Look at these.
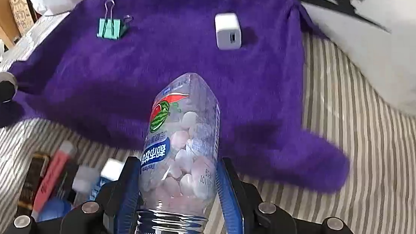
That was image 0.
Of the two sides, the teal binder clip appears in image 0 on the left.
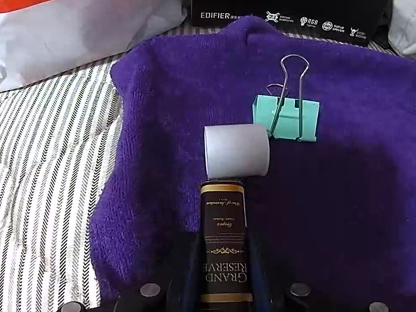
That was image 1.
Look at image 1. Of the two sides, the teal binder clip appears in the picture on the right.
